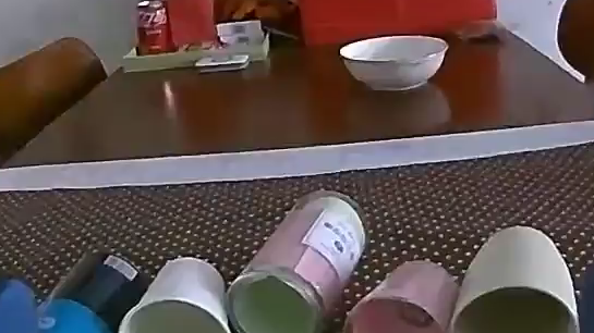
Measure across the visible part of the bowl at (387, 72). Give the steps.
Physical size ≈ 14.8 cm
Opposite edges: (344, 63), (441, 63)
Size in pixels = 441 - 344 = 97 px
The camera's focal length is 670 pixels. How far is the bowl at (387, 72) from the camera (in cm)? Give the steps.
Depth = focal length × physical size / size in pixels = 670 × 14.8 / 97 = 102.2 cm
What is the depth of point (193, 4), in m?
1.427
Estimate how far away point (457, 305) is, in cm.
38.6
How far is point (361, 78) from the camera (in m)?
1.044
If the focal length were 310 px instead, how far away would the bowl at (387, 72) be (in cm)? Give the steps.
Depth = focal length × physical size / size in pixels = 310 × 14.8 / 97 = 47.3 cm
